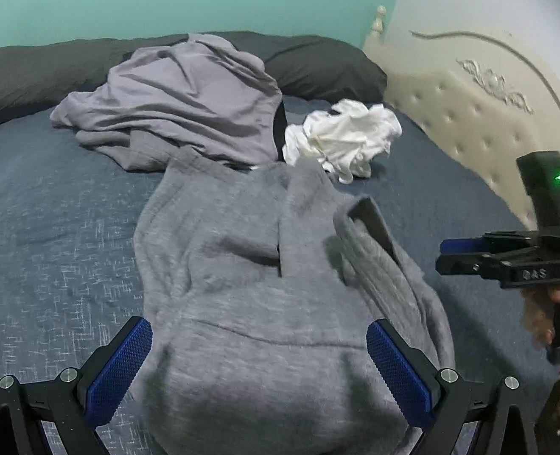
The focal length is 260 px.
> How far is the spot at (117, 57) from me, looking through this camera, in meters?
0.556
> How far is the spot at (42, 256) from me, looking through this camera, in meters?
0.216
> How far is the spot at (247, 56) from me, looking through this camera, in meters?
0.459
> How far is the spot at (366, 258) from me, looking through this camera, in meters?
0.212
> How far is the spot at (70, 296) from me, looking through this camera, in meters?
0.199
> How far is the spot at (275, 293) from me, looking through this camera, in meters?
0.193
